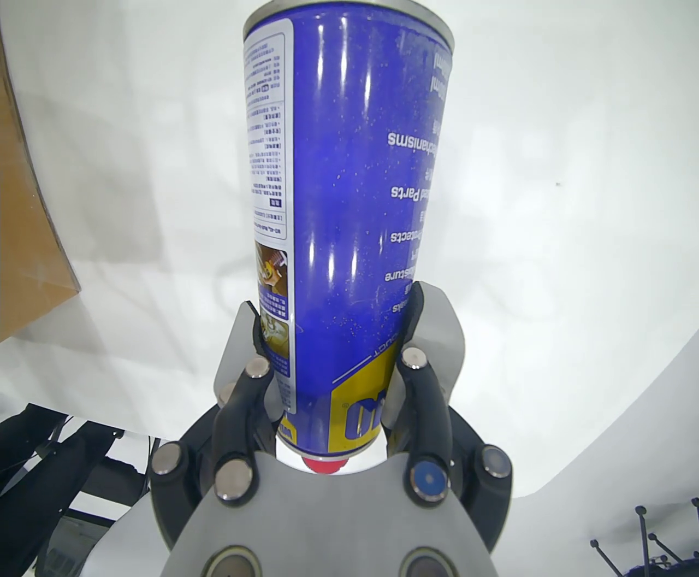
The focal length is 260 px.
> the depth at the spot at (x=444, y=128)? Answer in a sentence.
From the look of it, the spot at (x=444, y=128) is 0.13 meters from the camera.
> camera distance: the spot at (x=430, y=74) less than the spot at (x=190, y=380)? True or false?
True.
> depth from camera for the spot at (x=104, y=440)
Answer in a sentence.
The range from the camera to the spot at (x=104, y=440) is 0.80 meters.
